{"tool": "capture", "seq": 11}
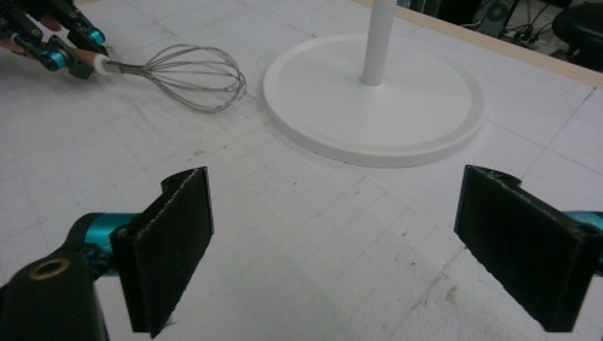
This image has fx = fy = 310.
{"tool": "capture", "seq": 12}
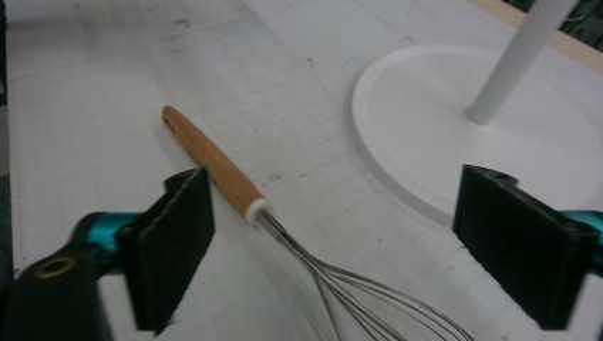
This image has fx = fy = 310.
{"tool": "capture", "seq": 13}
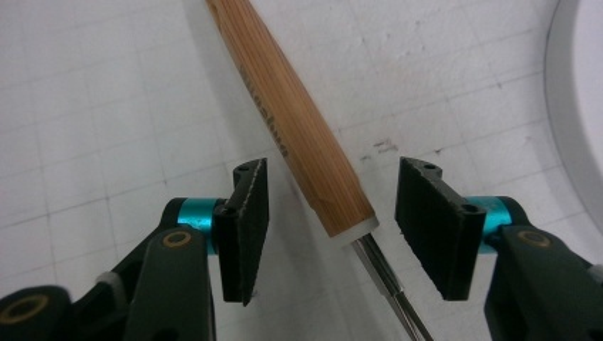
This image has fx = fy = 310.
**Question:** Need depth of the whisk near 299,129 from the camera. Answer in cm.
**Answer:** 10.3 centimeters.

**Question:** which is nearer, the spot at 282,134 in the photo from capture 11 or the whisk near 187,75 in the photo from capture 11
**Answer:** The spot at 282,134 in the photo from capture 11.

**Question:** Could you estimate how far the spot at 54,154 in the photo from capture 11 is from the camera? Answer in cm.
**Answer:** 24.5 centimeters.

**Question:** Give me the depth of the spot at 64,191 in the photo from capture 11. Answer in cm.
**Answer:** 21.9 centimeters.

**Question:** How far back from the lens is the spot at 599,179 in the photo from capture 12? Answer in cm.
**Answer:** 21.4 centimeters.

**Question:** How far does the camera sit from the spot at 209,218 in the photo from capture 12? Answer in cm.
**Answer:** 10.1 centimeters.

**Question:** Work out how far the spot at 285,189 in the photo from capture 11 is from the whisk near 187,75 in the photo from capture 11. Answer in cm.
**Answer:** 19.0 centimeters.

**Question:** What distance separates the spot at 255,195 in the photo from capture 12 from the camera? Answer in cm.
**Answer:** 18.5 centimeters.

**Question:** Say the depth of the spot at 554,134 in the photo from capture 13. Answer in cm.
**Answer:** 12.3 centimeters.

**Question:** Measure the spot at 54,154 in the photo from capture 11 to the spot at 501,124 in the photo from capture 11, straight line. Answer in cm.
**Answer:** 37.2 centimeters.

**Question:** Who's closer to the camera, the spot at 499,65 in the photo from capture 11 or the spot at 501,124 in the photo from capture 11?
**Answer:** The spot at 501,124 in the photo from capture 11.

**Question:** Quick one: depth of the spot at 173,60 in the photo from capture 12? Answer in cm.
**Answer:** 30.3 centimeters.

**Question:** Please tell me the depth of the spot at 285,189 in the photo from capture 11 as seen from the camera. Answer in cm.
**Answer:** 21.9 centimeters.

